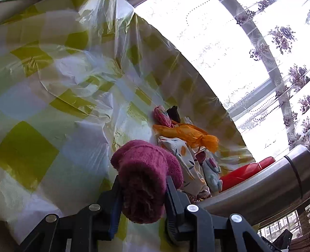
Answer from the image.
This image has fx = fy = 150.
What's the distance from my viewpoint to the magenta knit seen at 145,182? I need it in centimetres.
8.3 centimetres from the camera.
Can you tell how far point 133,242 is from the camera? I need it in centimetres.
Roughly 12.9 centimetres from the viewpoint.
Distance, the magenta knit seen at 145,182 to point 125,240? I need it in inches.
Roughly 4.0 inches.
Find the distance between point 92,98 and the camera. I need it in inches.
It's roughly 9.1 inches from the lens.
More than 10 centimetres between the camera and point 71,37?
yes
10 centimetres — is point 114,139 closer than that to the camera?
no
